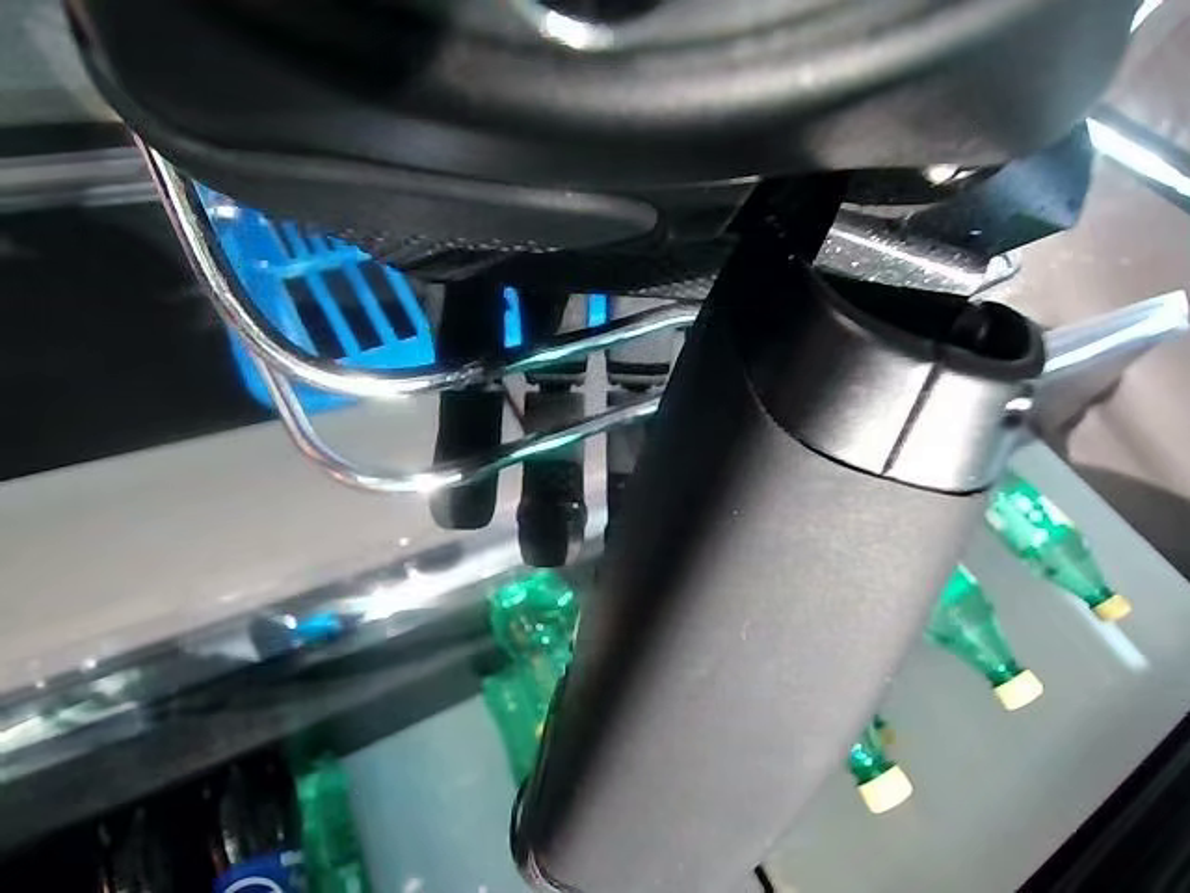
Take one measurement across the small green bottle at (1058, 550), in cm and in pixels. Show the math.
Physical size ≈ 5.1 cm
Edge pixels: (1038, 572), (1077, 532)
Apparent size = sqrt((1077 - 1038)^2 + (572 - 532)^2) = 56 px
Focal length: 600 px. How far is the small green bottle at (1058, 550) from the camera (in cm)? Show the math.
Distance = focal length * physical size / apparent size = 600 * 5.1 / 56 = 54.6 cm
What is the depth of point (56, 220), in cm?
45.8
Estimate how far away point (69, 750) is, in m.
0.31
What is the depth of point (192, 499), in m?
0.61
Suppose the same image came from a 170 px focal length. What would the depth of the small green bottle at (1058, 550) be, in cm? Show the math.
Distance = focal length * physical size / apparent size = 170 * 5.1 / 56 = 15.5 cm
